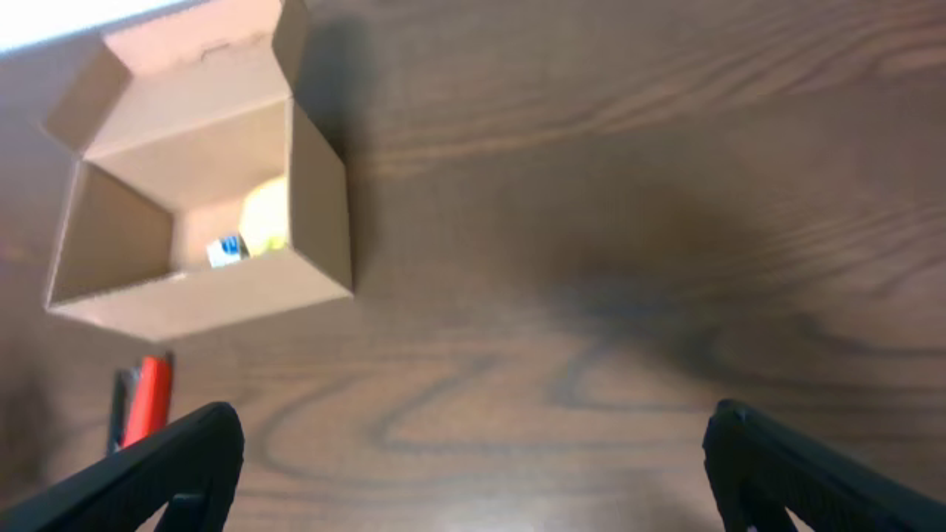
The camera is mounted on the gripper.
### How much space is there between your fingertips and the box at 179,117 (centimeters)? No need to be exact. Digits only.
41

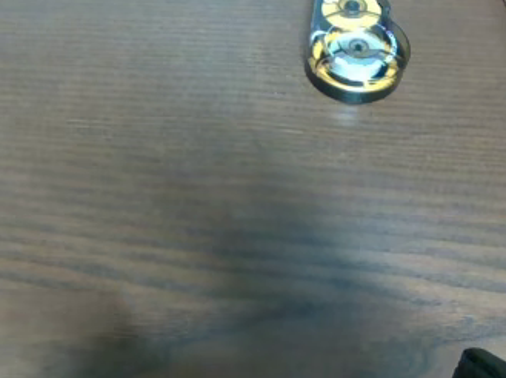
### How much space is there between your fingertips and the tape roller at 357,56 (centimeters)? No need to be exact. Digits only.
18

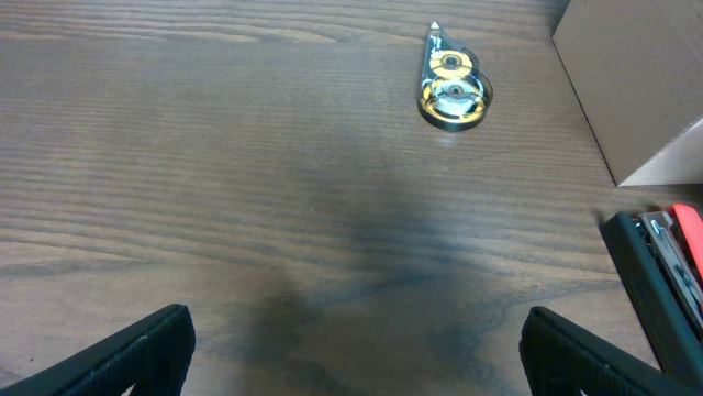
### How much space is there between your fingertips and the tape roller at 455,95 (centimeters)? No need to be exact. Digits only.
18

